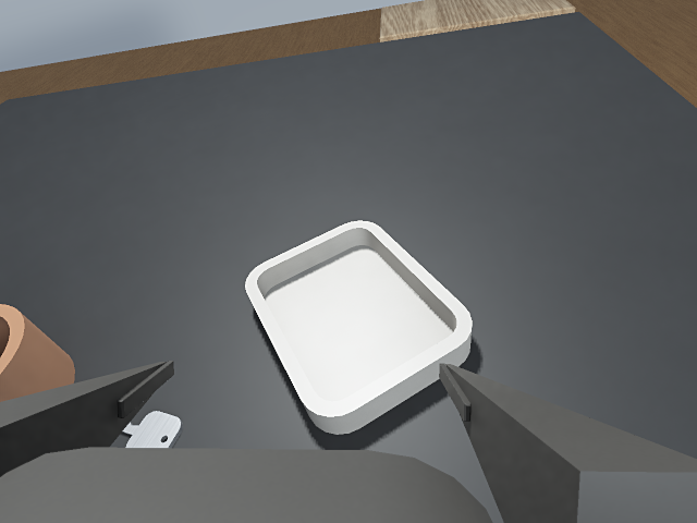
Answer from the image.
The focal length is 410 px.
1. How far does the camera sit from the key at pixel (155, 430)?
0.229 m
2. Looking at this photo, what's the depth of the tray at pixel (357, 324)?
0.260 m
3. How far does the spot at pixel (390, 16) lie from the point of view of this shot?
1.391 m
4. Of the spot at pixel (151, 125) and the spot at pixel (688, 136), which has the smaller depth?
The spot at pixel (688, 136)
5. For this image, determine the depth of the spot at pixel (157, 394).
0.250 m
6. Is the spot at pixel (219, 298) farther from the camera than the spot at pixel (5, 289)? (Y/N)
N
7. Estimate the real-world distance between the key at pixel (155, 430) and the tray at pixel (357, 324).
0.130 m
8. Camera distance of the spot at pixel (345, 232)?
0.301 m
